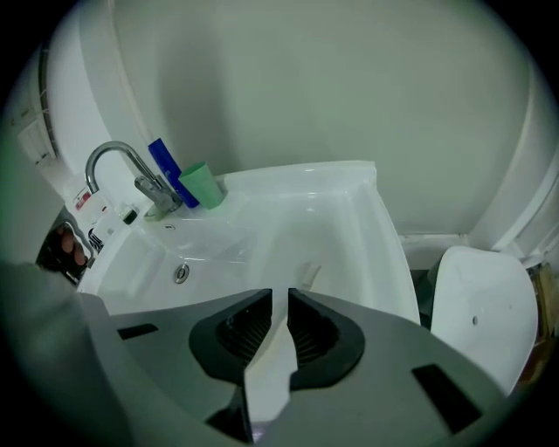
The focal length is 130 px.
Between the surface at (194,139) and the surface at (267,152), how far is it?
280 millimeters
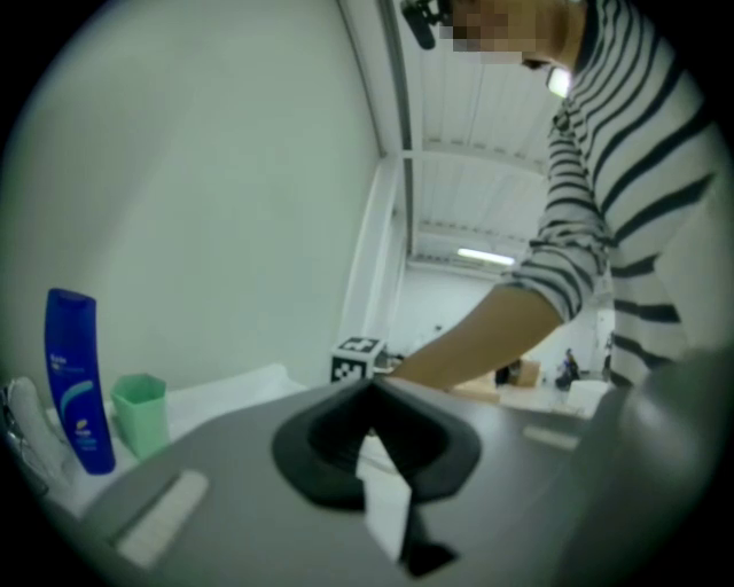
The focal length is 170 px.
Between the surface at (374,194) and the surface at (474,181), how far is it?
1429 millimeters
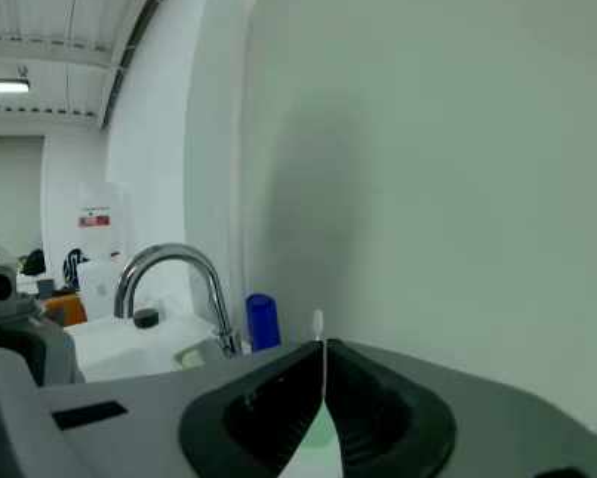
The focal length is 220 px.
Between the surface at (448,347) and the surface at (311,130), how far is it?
498 millimeters
